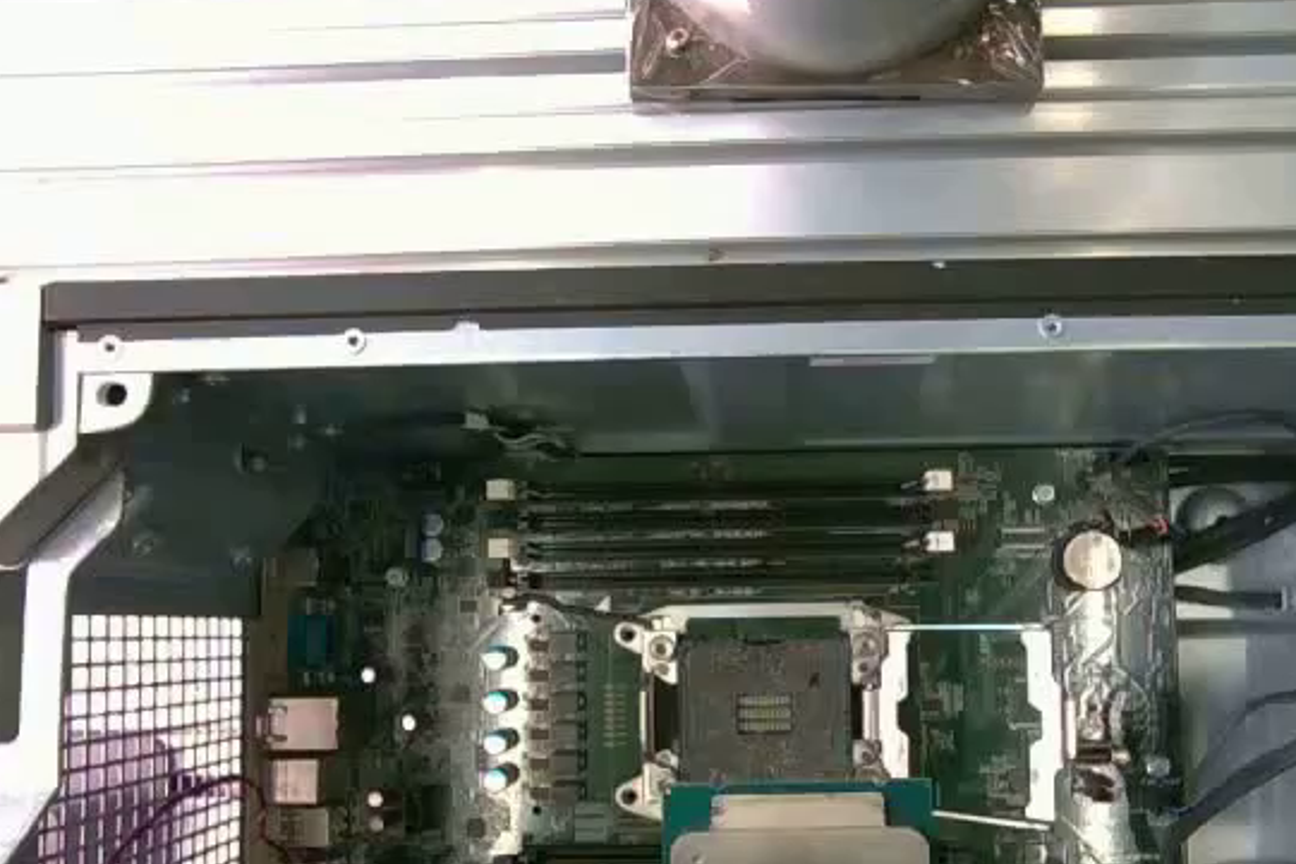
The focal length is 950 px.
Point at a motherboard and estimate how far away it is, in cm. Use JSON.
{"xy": [537, 645], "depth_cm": 33.1}
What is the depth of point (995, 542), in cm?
33.1
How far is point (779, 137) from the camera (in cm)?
37.0
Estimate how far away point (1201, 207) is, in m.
0.363
